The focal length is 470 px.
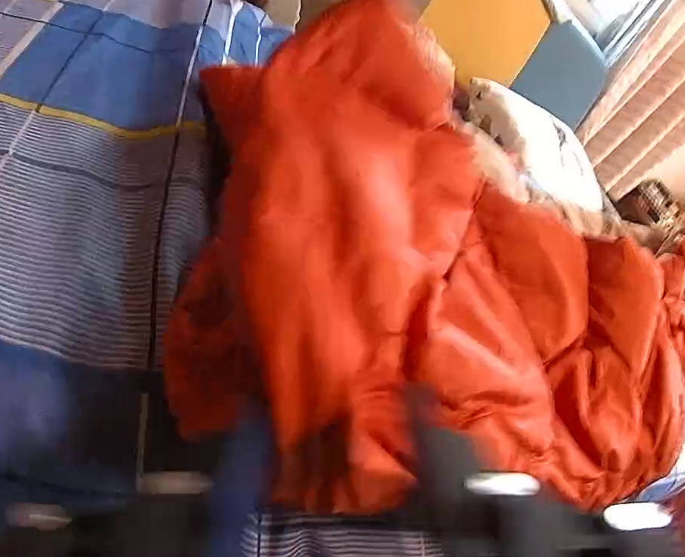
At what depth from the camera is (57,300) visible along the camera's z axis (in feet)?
0.552

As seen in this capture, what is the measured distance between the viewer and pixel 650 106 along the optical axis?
4.830 ft

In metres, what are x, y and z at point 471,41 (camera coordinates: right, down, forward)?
(0.368, -0.673, 1.171)

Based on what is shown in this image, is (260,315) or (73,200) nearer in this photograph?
(260,315)

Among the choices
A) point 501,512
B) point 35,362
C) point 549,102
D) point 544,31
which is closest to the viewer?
point 501,512

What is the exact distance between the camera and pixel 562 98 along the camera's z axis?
1.372m

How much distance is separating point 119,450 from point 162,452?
1.7 centimetres

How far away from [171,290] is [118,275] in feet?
0.084

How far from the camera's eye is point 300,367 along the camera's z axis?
0.380 feet

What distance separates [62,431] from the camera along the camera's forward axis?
147mm

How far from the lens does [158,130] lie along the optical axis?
0.258 metres

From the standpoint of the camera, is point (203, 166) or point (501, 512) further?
point (203, 166)

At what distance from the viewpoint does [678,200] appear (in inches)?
83.82

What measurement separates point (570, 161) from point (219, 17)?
1.046 meters

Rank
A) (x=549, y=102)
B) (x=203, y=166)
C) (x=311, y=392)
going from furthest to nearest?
(x=549, y=102)
(x=203, y=166)
(x=311, y=392)

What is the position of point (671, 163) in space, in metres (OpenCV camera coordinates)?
(1.706, -0.596, 1.929)

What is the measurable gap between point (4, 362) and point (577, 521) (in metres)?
0.188

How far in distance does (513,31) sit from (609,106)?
0.577 m

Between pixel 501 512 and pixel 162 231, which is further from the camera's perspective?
pixel 162 231

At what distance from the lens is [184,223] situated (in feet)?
0.743

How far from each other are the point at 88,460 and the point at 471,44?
4.422 ft

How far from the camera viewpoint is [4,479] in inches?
4.96

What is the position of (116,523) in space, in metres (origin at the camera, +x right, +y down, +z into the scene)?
(-0.038, 0.042, 0.065)
